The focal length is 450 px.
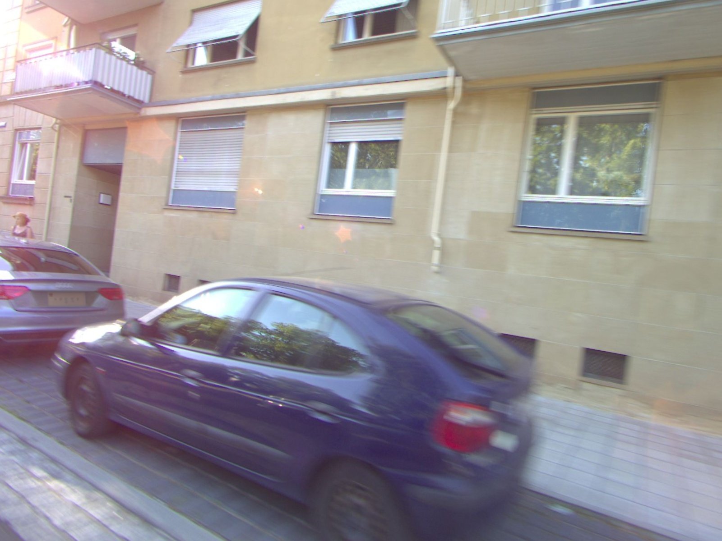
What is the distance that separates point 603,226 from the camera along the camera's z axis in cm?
620

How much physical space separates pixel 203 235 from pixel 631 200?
28.1 ft

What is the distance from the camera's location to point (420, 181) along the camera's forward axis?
763 centimetres

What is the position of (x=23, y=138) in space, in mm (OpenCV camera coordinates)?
(-10990, -4136, 15474)

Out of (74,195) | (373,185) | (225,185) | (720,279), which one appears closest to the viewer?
(720,279)

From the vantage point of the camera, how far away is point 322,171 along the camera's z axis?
8.91m

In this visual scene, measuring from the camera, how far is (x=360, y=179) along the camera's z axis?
339 inches

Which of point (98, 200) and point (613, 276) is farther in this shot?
point (98, 200)

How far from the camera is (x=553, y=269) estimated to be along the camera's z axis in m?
6.38

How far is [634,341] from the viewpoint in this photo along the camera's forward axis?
5750mm

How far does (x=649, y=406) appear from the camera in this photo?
18.4 feet

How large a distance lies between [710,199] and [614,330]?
1985 millimetres

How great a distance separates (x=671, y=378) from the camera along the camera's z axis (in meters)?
5.51

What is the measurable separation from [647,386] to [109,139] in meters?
13.8

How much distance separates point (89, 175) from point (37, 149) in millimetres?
3106

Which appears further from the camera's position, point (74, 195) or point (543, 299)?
point (74, 195)

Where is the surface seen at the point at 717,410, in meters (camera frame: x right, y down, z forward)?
(4.45, 1.69, 5.24)

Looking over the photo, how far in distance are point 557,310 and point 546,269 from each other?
1.99 ft

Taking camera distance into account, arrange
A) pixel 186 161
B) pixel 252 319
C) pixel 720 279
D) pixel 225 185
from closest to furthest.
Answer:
pixel 252 319
pixel 720 279
pixel 225 185
pixel 186 161

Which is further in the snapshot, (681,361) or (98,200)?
(98,200)

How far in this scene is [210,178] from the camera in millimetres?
10656

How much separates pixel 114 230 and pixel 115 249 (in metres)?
2.66

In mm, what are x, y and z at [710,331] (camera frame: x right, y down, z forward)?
(4415, 734, 5326)
